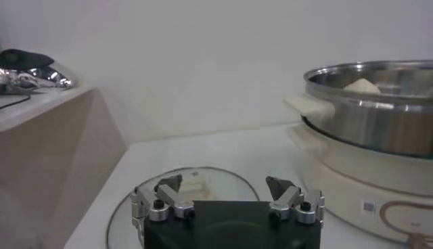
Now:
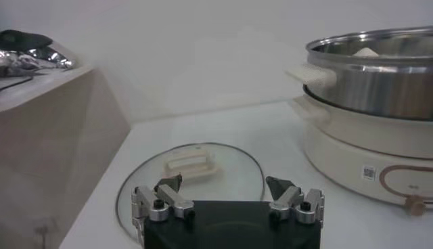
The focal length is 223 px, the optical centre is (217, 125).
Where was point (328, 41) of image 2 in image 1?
[325, 70]
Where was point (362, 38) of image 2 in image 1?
[358, 69]
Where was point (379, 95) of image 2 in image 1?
[377, 130]
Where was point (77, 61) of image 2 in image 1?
[76, 81]
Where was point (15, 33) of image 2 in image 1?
[18, 52]
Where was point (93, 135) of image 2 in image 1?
[88, 154]
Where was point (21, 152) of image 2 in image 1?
[13, 170]
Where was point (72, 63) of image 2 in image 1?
[71, 82]
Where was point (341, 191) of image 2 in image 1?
[340, 224]
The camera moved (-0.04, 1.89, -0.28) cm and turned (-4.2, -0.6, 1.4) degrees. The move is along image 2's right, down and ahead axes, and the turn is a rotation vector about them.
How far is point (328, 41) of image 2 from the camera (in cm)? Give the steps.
In image 1: (325, 70)
Lens distortion: small
Corrected for the turn = (325, 70) rotated by (4.2, 0.6, -1.4) degrees = (329, 49)
Disparity in y = 49 − 41 = 8 px, too small to triangulate
Estimated depth ≈ 43.4 cm
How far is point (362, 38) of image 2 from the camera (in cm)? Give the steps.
In image 1: (358, 69)
Lens distortion: small
Corrected for the turn = (358, 69) rotated by (4.2, 0.6, -1.4) degrees = (363, 47)
Disparity in y = 47 − 38 = 9 px, too small to triangulate
Estimated depth ≈ 44.2 cm
